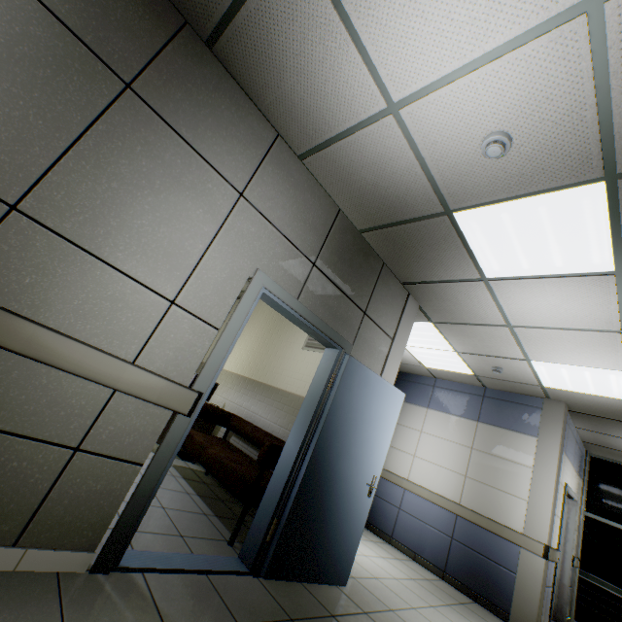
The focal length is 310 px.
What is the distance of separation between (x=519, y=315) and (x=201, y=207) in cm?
352

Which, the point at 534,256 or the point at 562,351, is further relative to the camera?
the point at 562,351

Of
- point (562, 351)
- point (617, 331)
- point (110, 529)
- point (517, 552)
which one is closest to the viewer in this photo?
point (110, 529)

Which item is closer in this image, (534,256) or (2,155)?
(2,155)

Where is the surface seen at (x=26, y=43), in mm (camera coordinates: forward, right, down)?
(1611, -1473, -1387)

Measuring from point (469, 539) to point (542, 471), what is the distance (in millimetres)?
1601

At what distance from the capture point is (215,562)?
247 cm

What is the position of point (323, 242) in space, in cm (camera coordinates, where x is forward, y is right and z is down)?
(306, 12, -67)

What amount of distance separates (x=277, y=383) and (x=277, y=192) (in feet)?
10.4

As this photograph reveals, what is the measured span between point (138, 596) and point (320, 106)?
337 cm

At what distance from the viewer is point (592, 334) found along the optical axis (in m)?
3.33

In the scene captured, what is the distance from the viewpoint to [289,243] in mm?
2781

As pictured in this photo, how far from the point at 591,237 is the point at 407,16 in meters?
2.00

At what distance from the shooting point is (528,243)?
2.61 meters

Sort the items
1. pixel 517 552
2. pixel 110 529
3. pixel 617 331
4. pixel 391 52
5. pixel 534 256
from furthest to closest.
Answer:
pixel 517 552, pixel 617 331, pixel 534 256, pixel 110 529, pixel 391 52

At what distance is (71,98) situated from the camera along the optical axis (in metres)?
1.74

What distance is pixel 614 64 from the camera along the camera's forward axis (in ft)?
4.86

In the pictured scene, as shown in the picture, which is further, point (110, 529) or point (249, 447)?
point (249, 447)

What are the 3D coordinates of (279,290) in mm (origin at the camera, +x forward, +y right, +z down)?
(2682, -272, -180)

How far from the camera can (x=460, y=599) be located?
4434 millimetres

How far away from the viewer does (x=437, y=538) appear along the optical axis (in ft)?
17.5

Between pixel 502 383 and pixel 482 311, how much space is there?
254cm

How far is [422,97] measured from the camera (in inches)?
77.0
